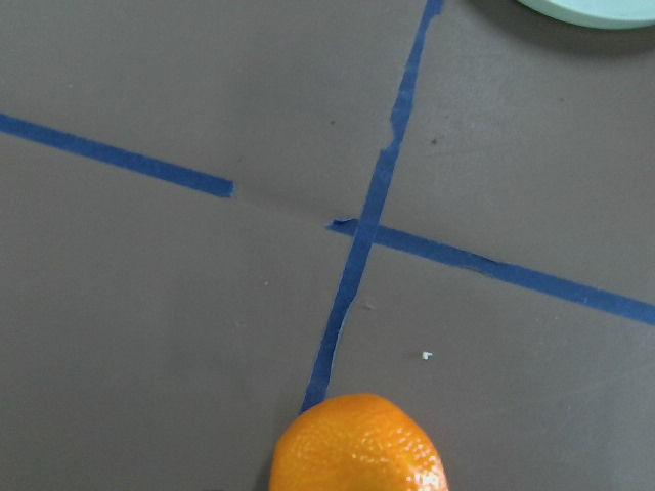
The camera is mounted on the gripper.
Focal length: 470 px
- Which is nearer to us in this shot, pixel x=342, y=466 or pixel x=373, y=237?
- Pixel x=342, y=466.
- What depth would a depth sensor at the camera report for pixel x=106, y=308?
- About 9.2 in.
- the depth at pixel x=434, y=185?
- About 9.7 in.
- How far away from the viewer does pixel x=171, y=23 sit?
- About 10.4 in.
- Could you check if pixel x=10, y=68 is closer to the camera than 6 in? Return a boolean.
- False
